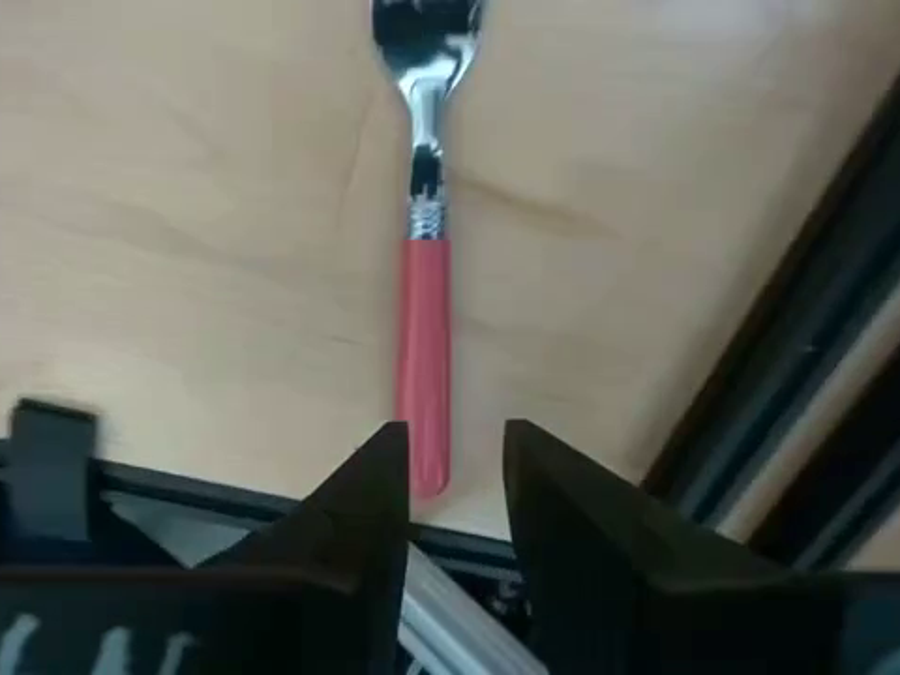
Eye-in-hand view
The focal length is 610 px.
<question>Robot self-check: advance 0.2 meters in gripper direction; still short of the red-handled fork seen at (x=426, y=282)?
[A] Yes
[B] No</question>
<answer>B</answer>
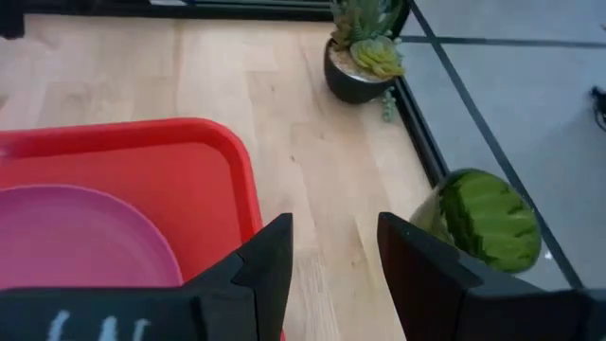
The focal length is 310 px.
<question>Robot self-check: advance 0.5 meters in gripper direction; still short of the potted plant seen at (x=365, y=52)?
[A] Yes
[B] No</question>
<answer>B</answer>
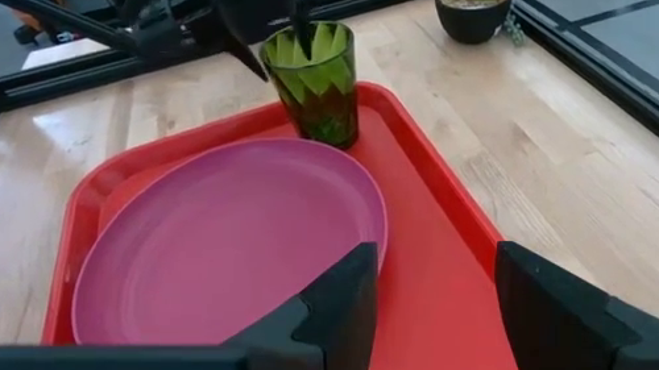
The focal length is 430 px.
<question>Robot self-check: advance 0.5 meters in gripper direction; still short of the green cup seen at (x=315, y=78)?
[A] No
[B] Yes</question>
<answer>A</answer>
